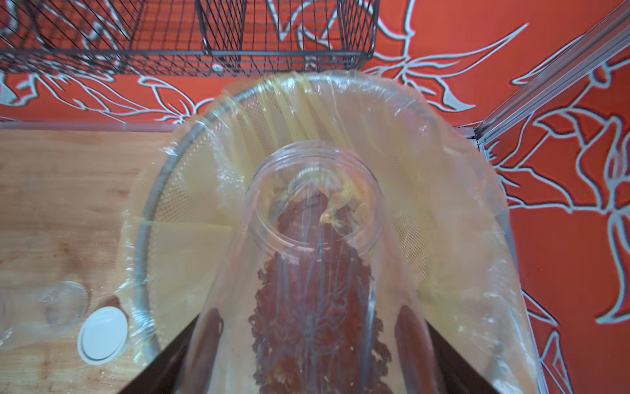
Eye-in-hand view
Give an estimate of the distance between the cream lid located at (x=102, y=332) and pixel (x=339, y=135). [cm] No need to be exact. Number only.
49

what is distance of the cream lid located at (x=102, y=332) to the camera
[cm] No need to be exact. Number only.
37

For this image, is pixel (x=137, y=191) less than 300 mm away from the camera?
Yes

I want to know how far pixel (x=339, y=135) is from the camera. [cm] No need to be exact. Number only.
22

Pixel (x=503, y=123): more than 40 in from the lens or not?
No

